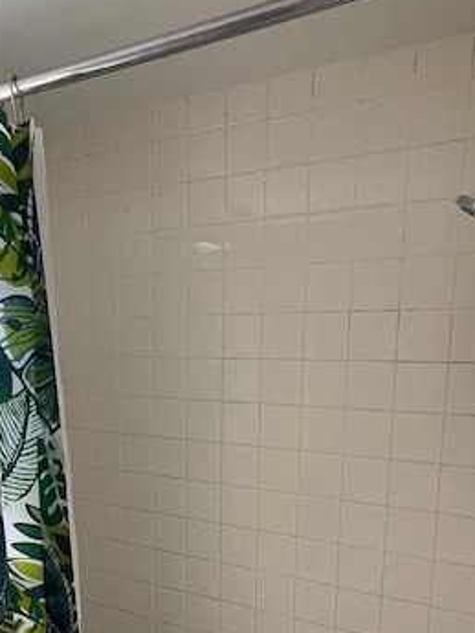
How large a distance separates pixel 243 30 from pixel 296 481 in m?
1.04

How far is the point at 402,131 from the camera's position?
5.33 feet

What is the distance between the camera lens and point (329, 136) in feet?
5.58

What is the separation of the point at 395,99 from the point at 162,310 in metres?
0.77

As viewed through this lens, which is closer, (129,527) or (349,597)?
(349,597)

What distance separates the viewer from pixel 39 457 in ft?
3.86

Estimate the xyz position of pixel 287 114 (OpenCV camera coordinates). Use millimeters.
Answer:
(112, -461, 1757)

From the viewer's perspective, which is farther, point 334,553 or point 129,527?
point 129,527

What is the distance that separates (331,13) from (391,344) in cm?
68

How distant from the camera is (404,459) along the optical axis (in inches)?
61.1

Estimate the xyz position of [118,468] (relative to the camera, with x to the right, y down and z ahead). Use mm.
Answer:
(-373, 480, 1954)

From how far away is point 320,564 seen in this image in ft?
5.34

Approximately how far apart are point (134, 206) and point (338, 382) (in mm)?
784

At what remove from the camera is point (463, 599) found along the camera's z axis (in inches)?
57.5

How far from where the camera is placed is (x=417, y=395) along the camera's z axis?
155 cm

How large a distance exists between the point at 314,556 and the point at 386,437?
371mm

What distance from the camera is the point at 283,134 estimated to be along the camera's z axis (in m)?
1.76

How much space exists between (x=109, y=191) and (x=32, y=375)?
3.05ft

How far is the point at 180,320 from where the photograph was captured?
6.13 ft

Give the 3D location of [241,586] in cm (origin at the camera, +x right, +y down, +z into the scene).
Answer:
(1, 76, 173)
